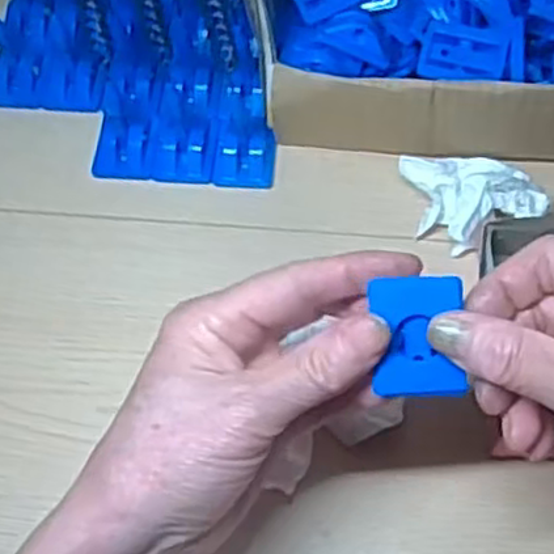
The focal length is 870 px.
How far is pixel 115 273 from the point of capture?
48.2cm

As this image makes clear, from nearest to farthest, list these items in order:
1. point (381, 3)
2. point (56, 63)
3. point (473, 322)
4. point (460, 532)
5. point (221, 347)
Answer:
1. point (473, 322)
2. point (221, 347)
3. point (460, 532)
4. point (381, 3)
5. point (56, 63)

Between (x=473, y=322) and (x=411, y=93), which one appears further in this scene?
(x=411, y=93)

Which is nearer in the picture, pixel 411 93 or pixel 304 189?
pixel 411 93

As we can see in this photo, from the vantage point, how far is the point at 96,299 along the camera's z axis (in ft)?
1.557

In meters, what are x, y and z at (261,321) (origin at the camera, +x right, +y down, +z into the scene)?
(-0.006, 0.017, 0.337)

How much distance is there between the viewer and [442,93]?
17.54 inches

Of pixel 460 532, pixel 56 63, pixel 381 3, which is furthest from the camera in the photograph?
pixel 56 63

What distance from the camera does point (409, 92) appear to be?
0.451 m

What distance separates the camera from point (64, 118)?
52.9cm

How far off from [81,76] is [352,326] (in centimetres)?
29.3

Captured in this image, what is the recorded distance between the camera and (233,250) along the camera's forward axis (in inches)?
19.17

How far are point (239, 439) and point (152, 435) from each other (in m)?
0.031

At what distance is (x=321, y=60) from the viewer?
47.3cm

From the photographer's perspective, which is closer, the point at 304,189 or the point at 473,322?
the point at 473,322

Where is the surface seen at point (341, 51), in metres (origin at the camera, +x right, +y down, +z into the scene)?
(0.035, -0.123, 0.470)

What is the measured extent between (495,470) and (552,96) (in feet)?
0.626

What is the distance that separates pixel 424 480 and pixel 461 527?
0.027 meters

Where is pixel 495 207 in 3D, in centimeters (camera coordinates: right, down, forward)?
(11.8, -3.7, 46.1)

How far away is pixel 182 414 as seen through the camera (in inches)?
12.49

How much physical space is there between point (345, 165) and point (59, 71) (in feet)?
0.600

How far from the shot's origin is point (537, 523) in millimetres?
412

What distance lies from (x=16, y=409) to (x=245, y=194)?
16.7 centimetres
